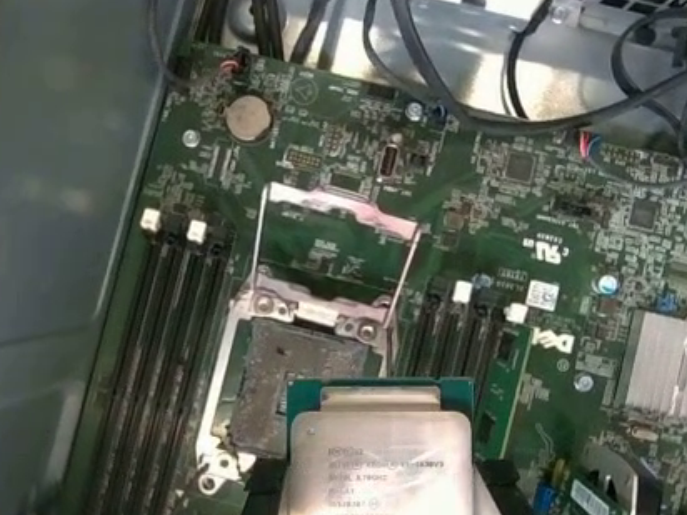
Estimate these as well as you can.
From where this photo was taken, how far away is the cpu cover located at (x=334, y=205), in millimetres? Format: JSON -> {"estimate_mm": 294}
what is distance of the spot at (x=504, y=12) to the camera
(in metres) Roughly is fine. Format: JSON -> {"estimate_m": 0.21}
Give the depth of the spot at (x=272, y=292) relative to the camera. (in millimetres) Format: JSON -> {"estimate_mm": 285}
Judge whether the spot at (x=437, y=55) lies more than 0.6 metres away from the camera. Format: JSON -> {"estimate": false}
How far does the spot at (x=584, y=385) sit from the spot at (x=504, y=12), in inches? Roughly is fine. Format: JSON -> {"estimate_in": 6}
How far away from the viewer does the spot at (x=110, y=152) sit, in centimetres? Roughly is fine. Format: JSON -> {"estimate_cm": 26}
